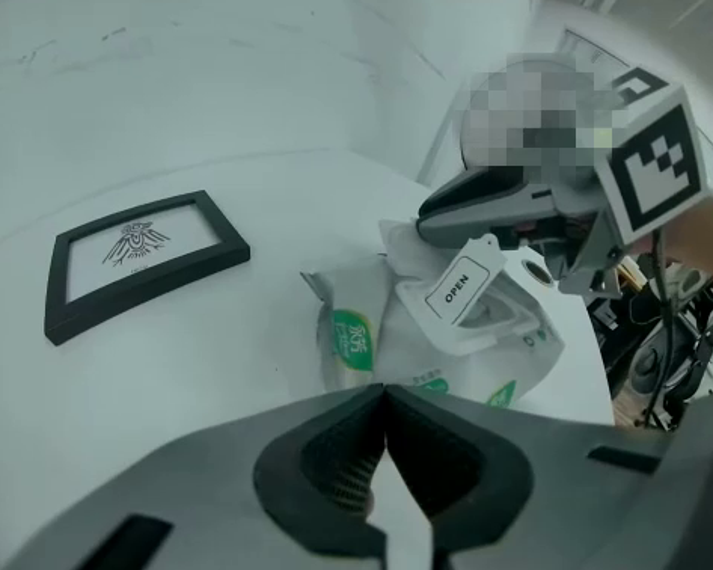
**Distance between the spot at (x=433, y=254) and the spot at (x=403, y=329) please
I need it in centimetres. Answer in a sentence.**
The segment joining the spot at (x=433, y=254) and the spot at (x=403, y=329) has a length of 7.0 centimetres.

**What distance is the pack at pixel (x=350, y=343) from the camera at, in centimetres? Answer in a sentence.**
From where the picture was taken, the pack at pixel (x=350, y=343) is about 11.6 centimetres away.

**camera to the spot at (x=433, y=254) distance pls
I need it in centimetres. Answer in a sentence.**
The picture puts the spot at (x=433, y=254) at a depth of 16.2 centimetres.

